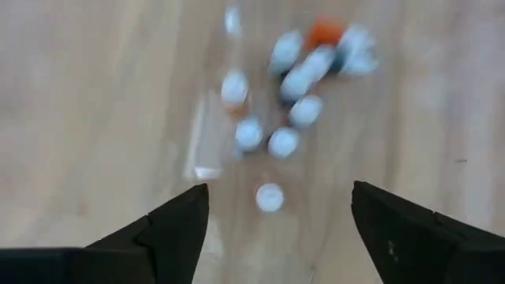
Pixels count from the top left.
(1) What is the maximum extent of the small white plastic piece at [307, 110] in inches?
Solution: 1 inch
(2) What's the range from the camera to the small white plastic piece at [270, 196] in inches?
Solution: 6 inches
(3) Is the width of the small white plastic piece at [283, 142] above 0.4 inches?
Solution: yes
